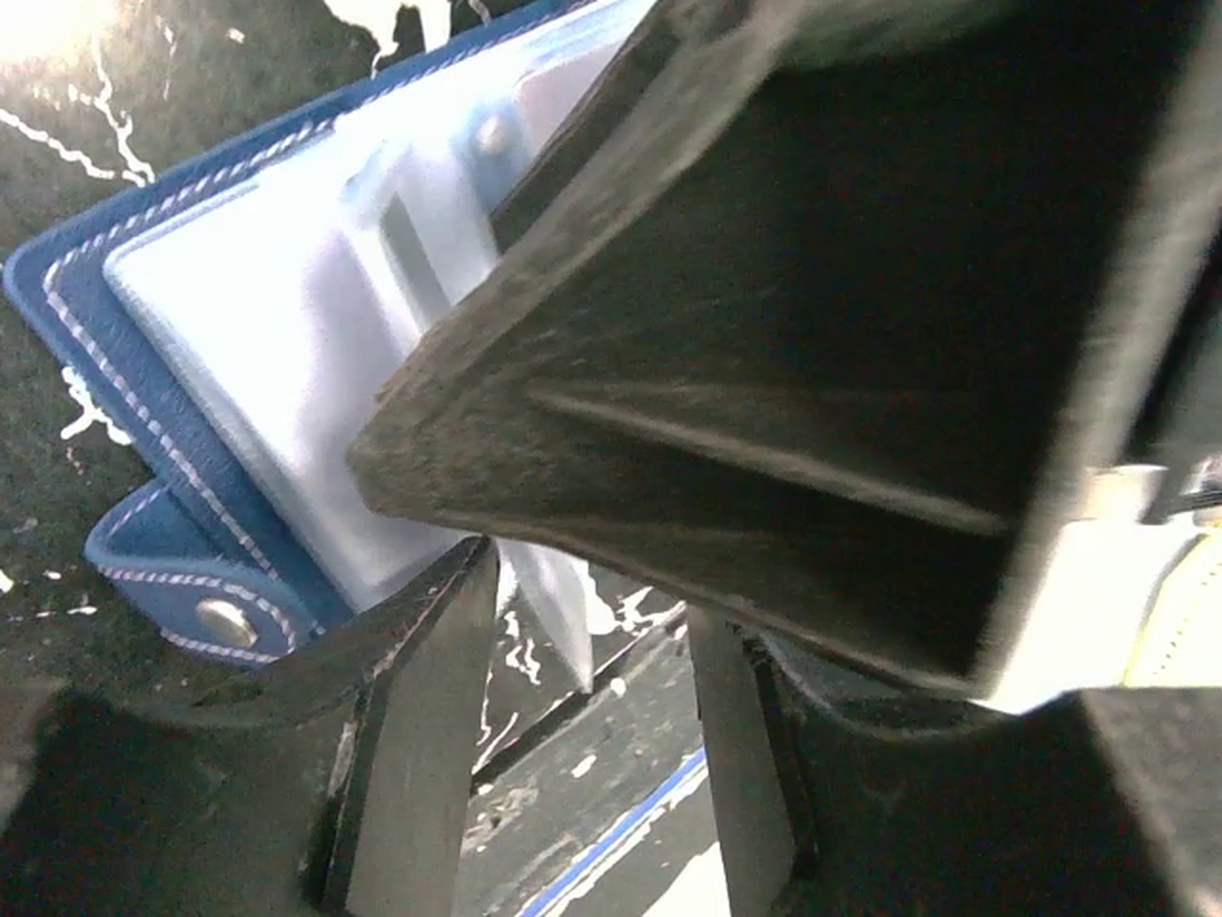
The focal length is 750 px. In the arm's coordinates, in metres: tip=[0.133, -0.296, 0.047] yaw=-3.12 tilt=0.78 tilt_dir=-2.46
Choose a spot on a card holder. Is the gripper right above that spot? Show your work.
Card holder: pixel (210, 553)
Going straight down, the gripper lands at: (501, 497)
Error right in the picture ≈ -0.061 m
Error up in the picture ≈ 0.009 m, after correcting for the viewing angle (in raw pixels, the point is below the landing spot)
Picture right, in the arm's axes = (cos(yaw), sin(yaw)) = (cos(-3.12), sin(-3.12)) = (-1.000, -0.022)
Picture up, in the arm's axes = (-sin(yaw), cos(yaw)) = (0.022, -1.000)
Move = error right × picture right + error up × picture up = -0.061 × (-1.000, -0.022) + 0.009 × (0.022, -1.000) = (0.061, -0.008) m
Target = tip + move = (0.133, -0.296) + (0.061, -0.008) = (0.194, -0.304) m
Length of the move = √(0.061² + (-0.008)²) = 0.062 m
Lined up (within 0.02 m)? 0.062 ≥ 0.02, so no
